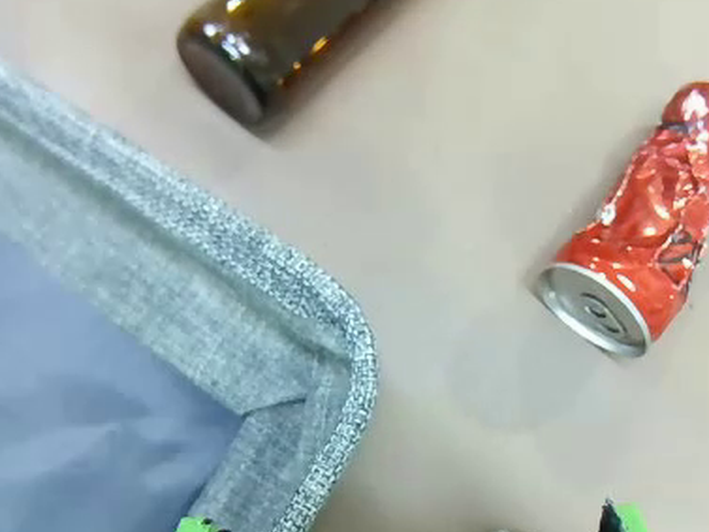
[INFO] camera-nearest of the surface at [681, 78] and the surface at [111, 205]: The surface at [111, 205].
[INFO] depth reading for the surface at [480, 172]: 28.6 centimeters.
[INFO] true distance the surface at [681, 78] to the surface at [91, 269]: 28.9 centimeters.
[INFO] depth of the surface at [32, 249]: 25.0 centimeters.
[INFO] distance between the surface at [32, 249] and the surface at [488, 531]: 21.1 centimeters.
[INFO] 3D dist the surface at [689, 516] to the surface at [480, 172]: 17.6 centimeters.
